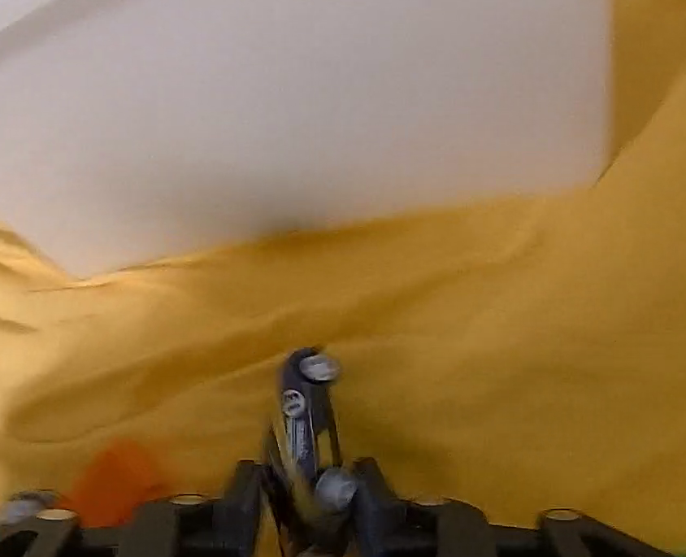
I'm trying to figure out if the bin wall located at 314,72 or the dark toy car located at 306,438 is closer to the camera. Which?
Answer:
The dark toy car is nearer.
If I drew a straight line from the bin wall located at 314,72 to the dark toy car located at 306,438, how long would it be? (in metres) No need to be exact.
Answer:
My estimate is 0.11 metres.
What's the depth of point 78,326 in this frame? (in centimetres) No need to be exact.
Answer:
25 centimetres.
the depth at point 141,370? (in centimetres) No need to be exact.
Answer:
Estimated at 22 centimetres.
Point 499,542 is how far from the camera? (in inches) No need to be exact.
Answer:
It's about 3 inches away.
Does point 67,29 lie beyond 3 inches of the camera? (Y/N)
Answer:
Y.
